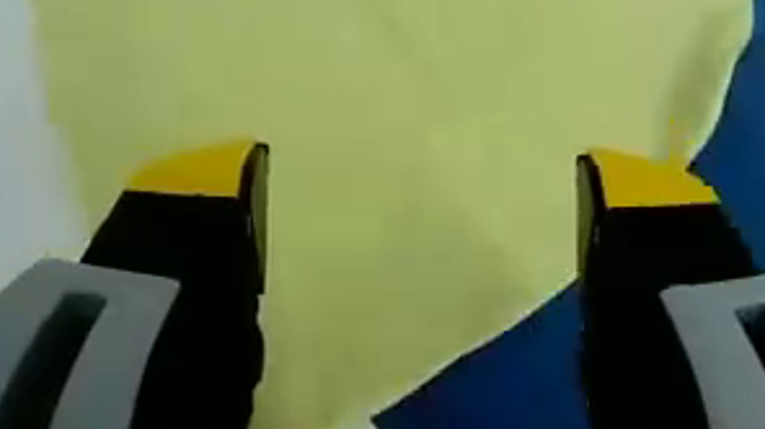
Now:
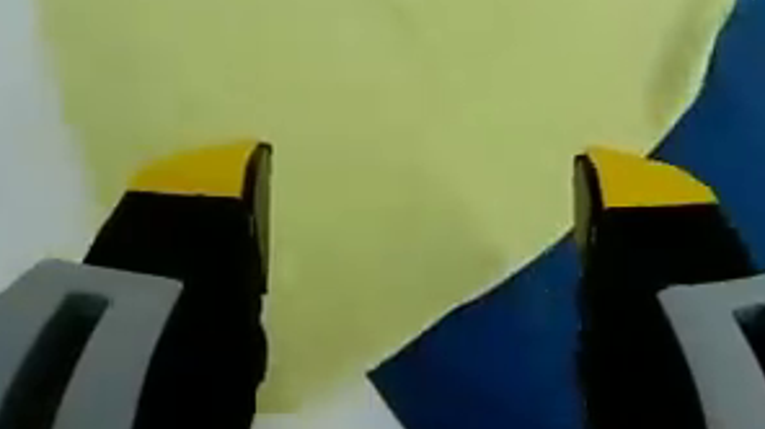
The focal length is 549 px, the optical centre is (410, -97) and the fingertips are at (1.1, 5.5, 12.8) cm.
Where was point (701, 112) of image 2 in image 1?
[716, 142]
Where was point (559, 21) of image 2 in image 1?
[571, 48]
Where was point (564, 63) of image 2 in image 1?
[576, 91]
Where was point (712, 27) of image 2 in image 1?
[729, 55]
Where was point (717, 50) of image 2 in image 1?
[734, 79]
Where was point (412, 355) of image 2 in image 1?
[420, 400]
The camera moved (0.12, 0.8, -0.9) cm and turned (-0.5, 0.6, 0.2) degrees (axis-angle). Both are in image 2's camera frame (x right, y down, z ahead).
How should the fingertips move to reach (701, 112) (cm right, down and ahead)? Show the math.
Match in image 1: (716, 142)
Lens distortion: too large to triangulate
Depth ≈ 18.2 cm
Right of the camera ≈ 11.4 cm
Down from the camera ≈ 8.2 cm
Offset = (right, down, depth) − fingertips = (11.4, 8.2, 18.2) − (1.1, 5.5, 12.8) = (10.3, 2.7, 5.4) cm
Between the fingers? no
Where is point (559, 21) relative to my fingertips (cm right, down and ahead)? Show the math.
Match in image 1: (571, 48)
Lens distortion: too large to triangulate
Depth ≈ 22.1 cm
Right of the camera ≈ 6.3 cm
Down from the camera ≈ 5.0 cm
Offset = (right, down, depth) − fingertips = (6.3, 5.0, 22.1) − (1.1, 5.5, 12.8) = (5.2, -0.5, 9.3) cm
Between the fingers? no
